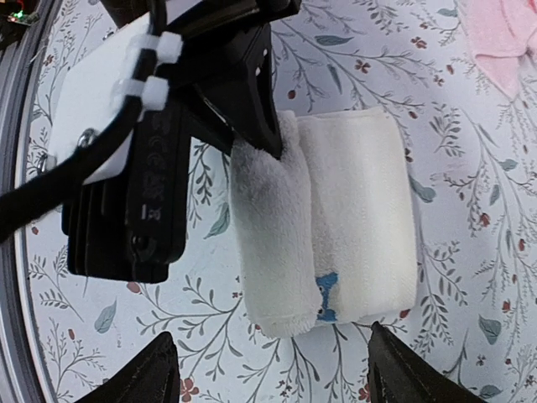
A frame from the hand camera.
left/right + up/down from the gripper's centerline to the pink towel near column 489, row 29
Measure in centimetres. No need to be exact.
26cm to the right, 17cm up
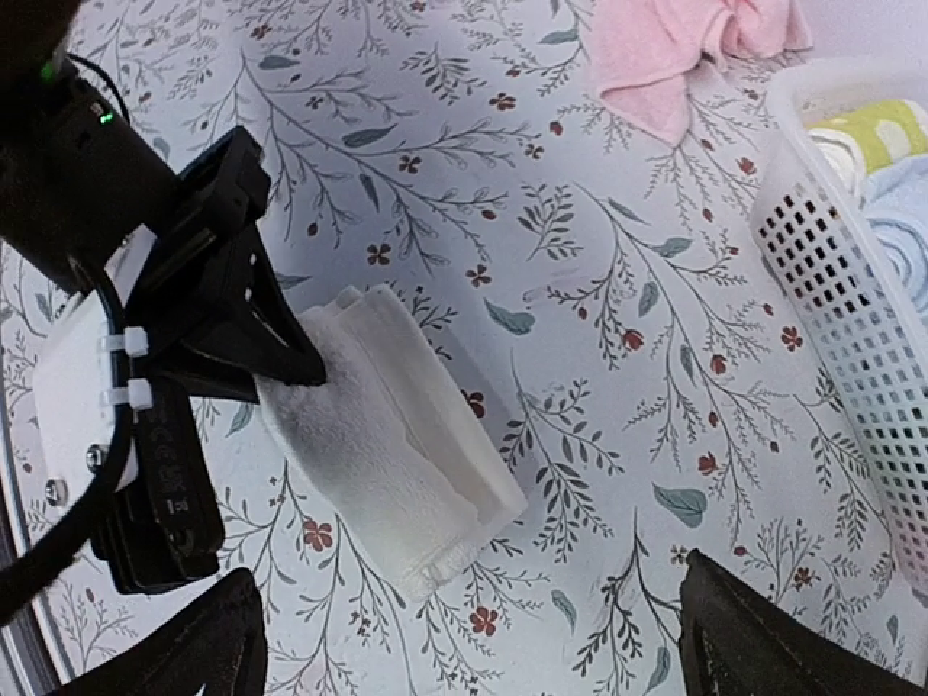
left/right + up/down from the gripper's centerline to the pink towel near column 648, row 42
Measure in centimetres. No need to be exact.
14cm to the right, 16cm up
